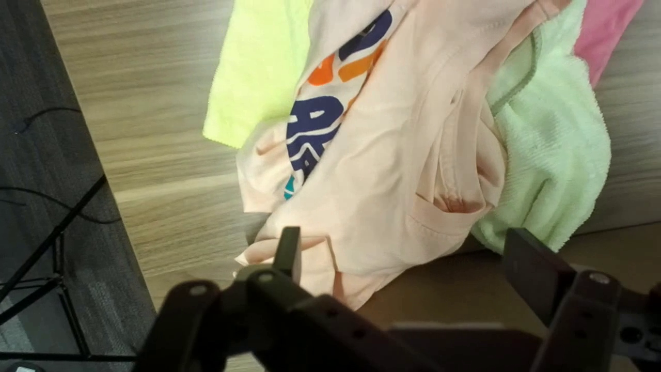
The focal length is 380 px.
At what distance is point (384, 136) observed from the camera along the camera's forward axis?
0.248m

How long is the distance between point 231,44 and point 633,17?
298mm

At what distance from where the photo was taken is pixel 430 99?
0.246 meters

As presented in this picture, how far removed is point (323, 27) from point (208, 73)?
12.9 cm

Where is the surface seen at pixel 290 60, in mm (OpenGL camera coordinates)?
(-32, 99, -293)

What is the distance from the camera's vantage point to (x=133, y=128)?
323mm

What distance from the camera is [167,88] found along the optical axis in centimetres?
31.2

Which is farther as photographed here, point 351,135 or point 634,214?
point 634,214

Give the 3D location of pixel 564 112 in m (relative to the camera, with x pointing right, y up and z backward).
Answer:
(0.158, 0.052, -0.258)

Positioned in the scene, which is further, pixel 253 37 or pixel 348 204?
pixel 253 37

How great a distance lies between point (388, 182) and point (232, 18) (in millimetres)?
171

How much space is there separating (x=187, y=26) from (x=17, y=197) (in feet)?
3.956

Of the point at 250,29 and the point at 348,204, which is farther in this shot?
the point at 250,29

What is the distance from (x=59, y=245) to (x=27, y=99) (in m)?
0.424

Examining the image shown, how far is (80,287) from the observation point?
1224 mm

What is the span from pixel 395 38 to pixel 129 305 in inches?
51.46

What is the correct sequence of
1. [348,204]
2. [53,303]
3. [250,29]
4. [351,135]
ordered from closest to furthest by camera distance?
[351,135], [348,204], [250,29], [53,303]

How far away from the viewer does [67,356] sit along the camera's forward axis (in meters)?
1.057

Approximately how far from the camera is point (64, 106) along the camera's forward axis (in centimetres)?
106.4

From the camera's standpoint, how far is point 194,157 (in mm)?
327

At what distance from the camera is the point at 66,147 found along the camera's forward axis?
1.097 meters

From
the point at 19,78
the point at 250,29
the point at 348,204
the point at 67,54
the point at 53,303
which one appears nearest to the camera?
the point at 348,204

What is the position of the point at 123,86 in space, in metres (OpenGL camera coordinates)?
(-0.172, 0.084, -0.313)
